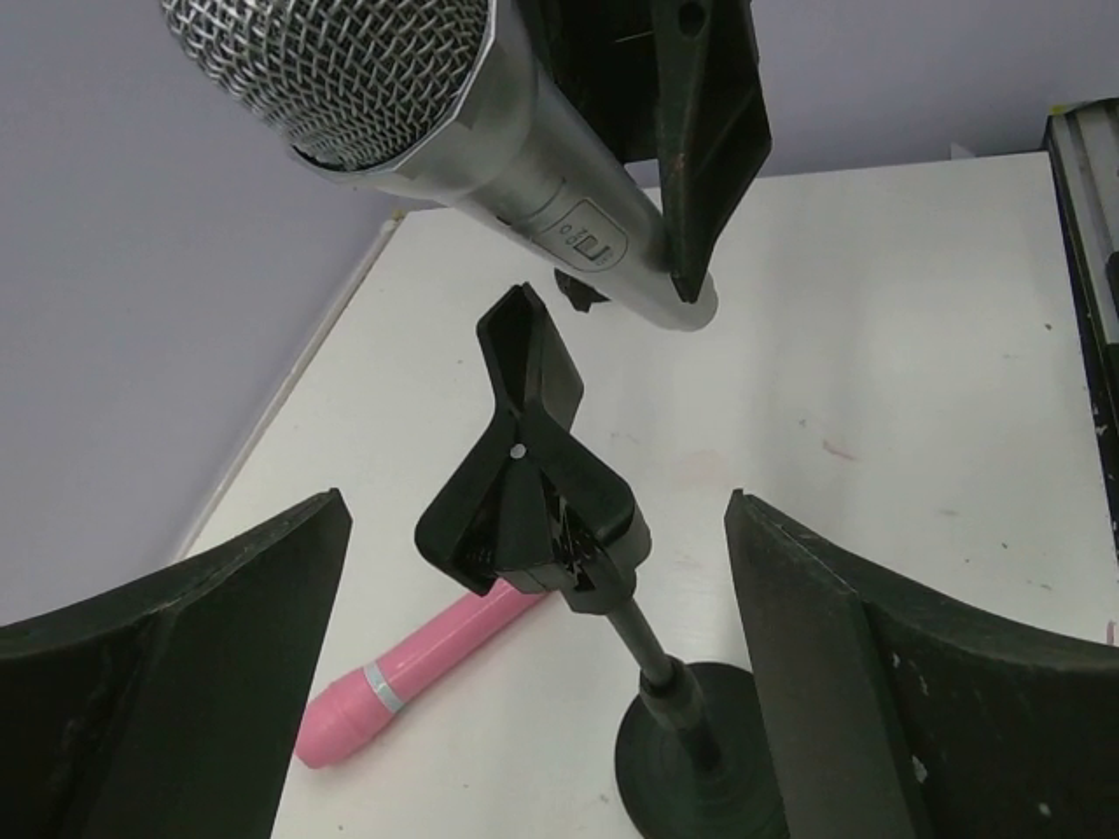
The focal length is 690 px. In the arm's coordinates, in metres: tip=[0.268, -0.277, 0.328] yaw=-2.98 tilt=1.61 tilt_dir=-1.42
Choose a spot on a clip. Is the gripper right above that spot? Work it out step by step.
Clip: pixel (527, 499)
Going straight down, the gripper lands at: (538, 520)
Offset right in the picture ≈ -0.002 m
Offset up in the picture ≈ 0.005 m
Picture right, in the arm's axes = (cos(yaw), sin(yaw)) = (cos(-2.98), sin(-2.98)) = (-0.987, -0.161)
Picture up, in the arm's axes = (-sin(yaw), cos(yaw)) = (0.161, -0.987)
Move = offset right * picture right + offset up * picture up = -0.002 * (-0.987, -0.161) + 0.005 * (0.161, -0.987) = (0.003, -0.005) m
New position = tip + move = (0.268, -0.277) + (0.003, -0.005) = (0.271, -0.282) m
Distance to move = sqrt(0.003^2 + (-0.005)^2) = 0.006 m
Lined up (within 0.02 m)? 0.006 < 0.02, so yes
